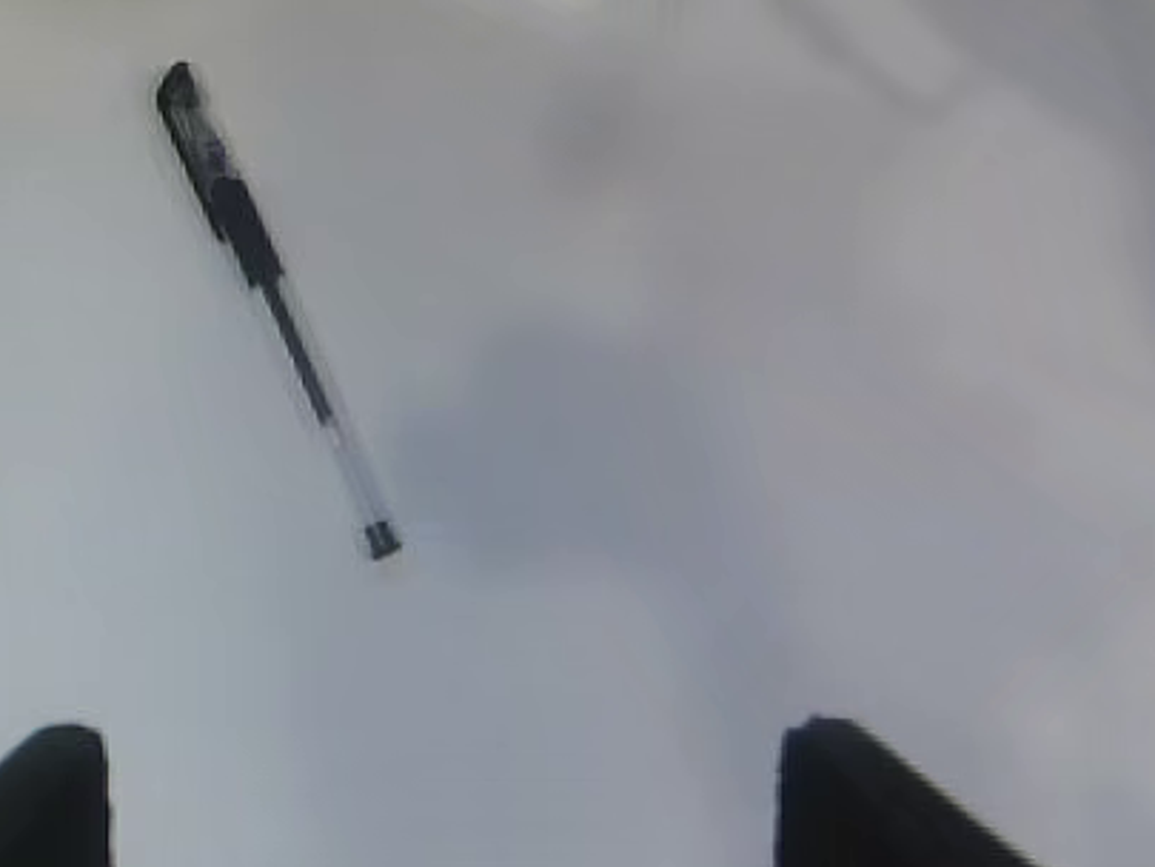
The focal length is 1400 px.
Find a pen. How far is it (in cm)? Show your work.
Pixel: (226, 201)
Edges: (166, 76), (394, 552)
Span in the image = √((394 − 166)² + (552 − 76)²) = 528 px
True span ≈ 14.8 cm
Distance = focal length × true span / span in the image = 1400 × 14.8 / 528 = 39.2 cm
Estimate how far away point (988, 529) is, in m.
0.40
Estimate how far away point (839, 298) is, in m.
0.41
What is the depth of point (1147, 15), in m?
0.46
